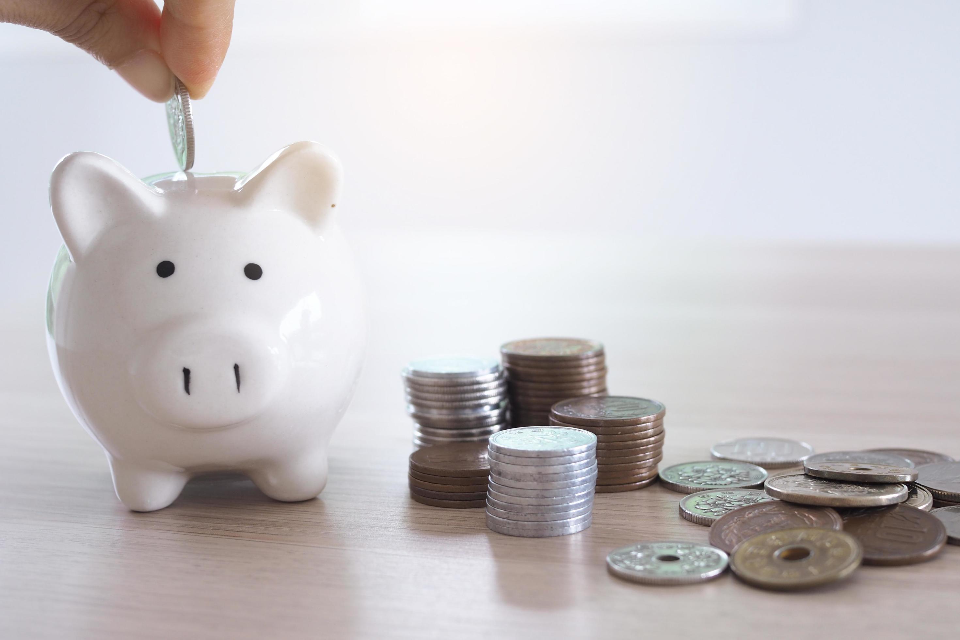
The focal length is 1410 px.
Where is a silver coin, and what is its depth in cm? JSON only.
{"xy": [833, 492], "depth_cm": 26.0}
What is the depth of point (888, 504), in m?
0.256
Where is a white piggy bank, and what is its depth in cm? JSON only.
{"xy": [205, 320], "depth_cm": 26.0}
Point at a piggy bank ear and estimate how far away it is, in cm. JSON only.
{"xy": [95, 199], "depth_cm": 26.8}
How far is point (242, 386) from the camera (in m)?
0.260
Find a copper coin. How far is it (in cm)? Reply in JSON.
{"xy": [768, 521], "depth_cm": 25.7}
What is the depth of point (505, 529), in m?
0.267
